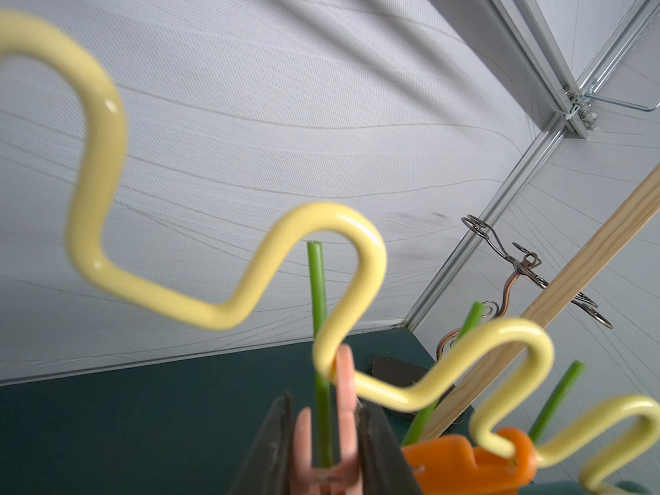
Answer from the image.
- Distance from the end of the fingers to the pink clothespin, please. [inches] A rough figure will do. Don't use digits.
- One inch
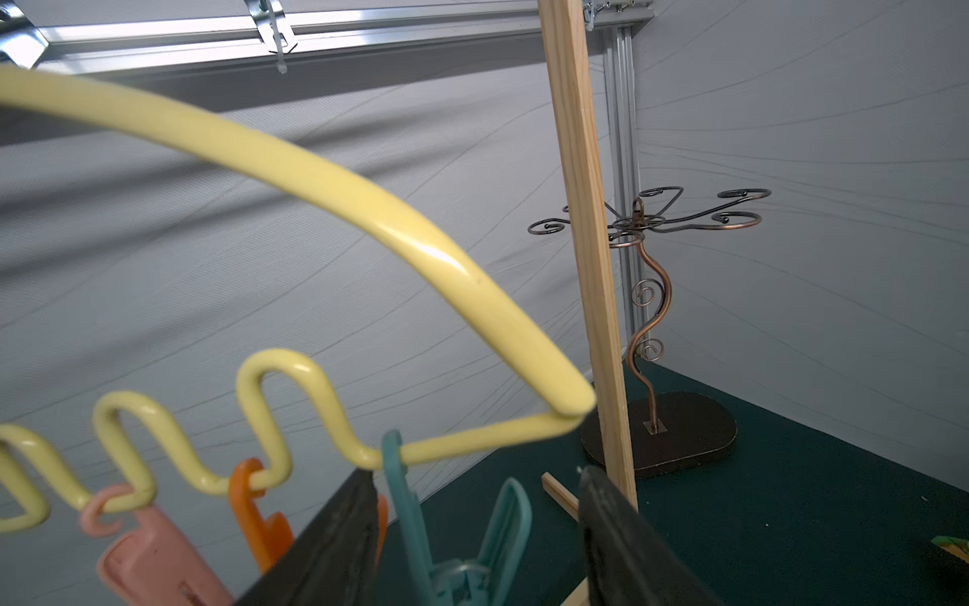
- Distance from the end of the fingers to the pink clothespin, please. [inches] A rough figure will do. Don't use digits.
- Five inches
